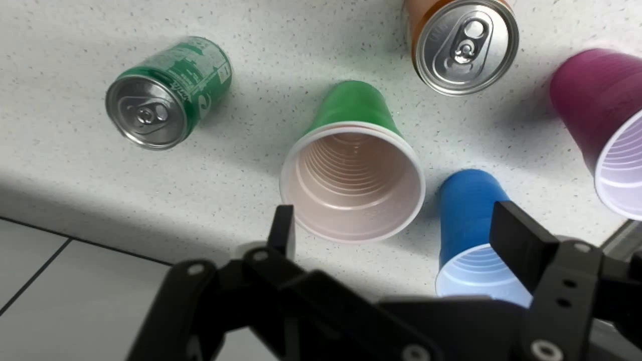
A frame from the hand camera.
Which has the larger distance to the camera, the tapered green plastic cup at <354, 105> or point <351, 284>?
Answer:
Out of the tapered green plastic cup at <354, 105> and point <351, 284>, the one further from the camera is point <351, 284>.
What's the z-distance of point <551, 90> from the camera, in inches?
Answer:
From the viewpoint of this photo, point <551, 90> is 11.8 inches away.
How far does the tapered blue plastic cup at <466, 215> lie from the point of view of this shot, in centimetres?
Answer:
The depth of the tapered blue plastic cup at <466, 215> is 31.2 centimetres.
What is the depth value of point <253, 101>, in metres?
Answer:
Seen from the camera, point <253, 101> lies at a depth of 0.348 metres.
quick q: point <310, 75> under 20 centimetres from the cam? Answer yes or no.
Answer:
No
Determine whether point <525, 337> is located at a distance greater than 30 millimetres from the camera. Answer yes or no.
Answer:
Yes
